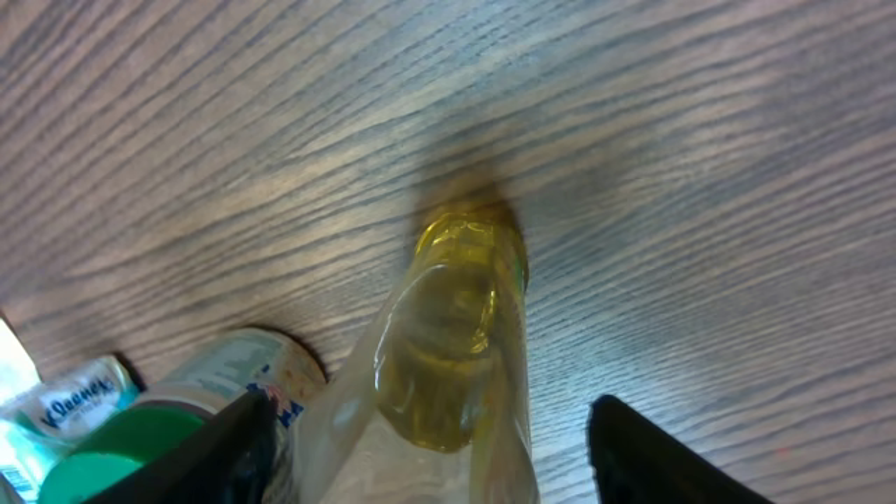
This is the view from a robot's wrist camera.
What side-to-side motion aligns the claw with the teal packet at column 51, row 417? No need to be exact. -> From here, 17 centimetres left.
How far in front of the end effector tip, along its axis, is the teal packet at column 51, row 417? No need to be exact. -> About 7 centimetres, forward only.
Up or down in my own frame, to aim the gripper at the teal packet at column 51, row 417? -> Go down.
